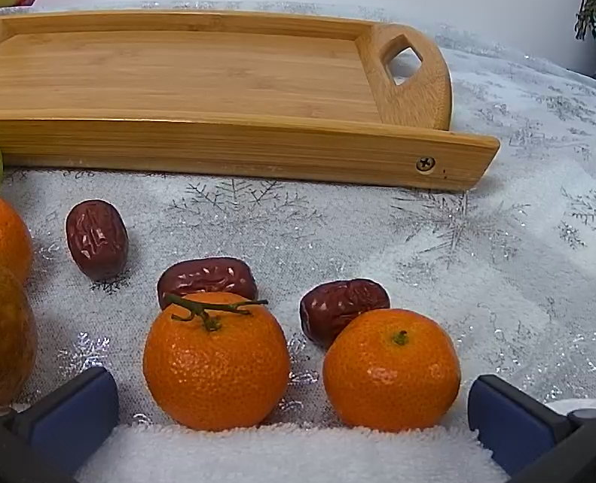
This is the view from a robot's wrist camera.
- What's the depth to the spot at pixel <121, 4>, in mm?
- Roughly 666 mm.
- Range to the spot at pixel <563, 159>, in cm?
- Looks like 29.8 cm.
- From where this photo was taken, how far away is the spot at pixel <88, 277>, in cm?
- It's roughly 18.4 cm from the lens.
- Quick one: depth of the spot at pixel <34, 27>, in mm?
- It's about 434 mm away.
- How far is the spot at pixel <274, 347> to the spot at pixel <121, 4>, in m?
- 0.663 m
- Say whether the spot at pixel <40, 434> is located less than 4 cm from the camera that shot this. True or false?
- False
